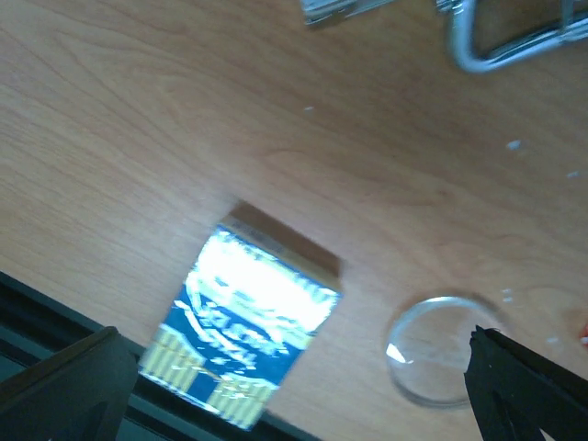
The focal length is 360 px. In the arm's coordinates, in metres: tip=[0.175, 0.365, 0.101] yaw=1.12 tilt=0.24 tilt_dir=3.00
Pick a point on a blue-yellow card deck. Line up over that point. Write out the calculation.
Blue-yellow card deck: pixel (252, 303)
Going straight down, the gripper lands at: (312, 250)
Error right in the picture ≈ -0.027 m
Error up in the picture ≈ -0.020 m
Picture right, in the arm's axes = (cos(yaw), sin(yaw)) = (cos(1.12), sin(1.12)) = (0.436, 0.900)
Picture up, in the arm's axes = (-sin(yaw), cos(yaw)) = (-0.900, 0.436)
Move = error right × picture right + error up × picture up = -0.027 × (0.436, 0.900) + (-0.020) × (-0.900, 0.436) = (0.006, -0.033) m
Target = tip + move = (0.175, 0.365) + (0.006, -0.033) = (0.181, 0.332) m
Distance to move = √(0.006² + (-0.033)²) = 0.034 m
Lined up to begin with (within 0.02 m)? 0.034 ≥ 0.02, so no
